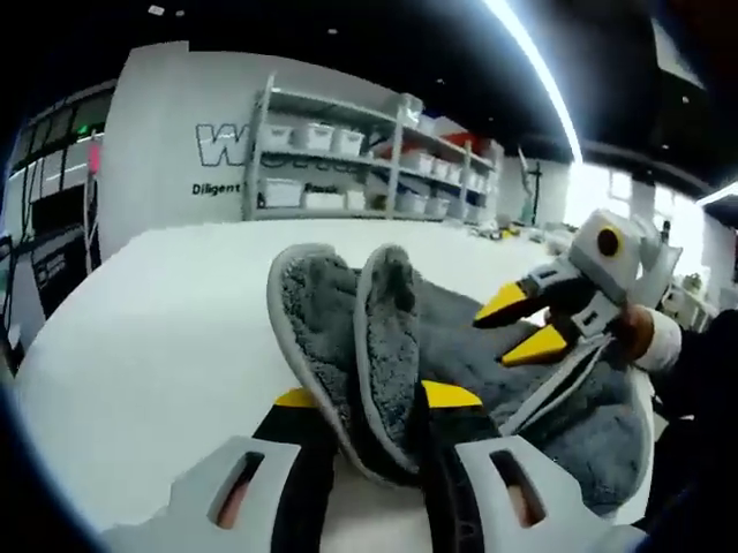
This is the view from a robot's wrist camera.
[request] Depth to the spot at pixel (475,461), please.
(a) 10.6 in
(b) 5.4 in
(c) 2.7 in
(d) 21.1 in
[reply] (c) 2.7 in
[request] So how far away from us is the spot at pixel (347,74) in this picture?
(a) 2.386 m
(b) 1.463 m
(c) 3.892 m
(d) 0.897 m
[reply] (a) 2.386 m
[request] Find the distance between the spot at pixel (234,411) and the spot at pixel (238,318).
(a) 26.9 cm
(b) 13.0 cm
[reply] (b) 13.0 cm
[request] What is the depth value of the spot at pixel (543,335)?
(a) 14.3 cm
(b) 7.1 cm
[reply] (a) 14.3 cm
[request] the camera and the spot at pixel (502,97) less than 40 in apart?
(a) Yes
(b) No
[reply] (b) No
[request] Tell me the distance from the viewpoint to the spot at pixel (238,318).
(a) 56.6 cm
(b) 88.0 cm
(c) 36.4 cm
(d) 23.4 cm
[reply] (d) 23.4 cm
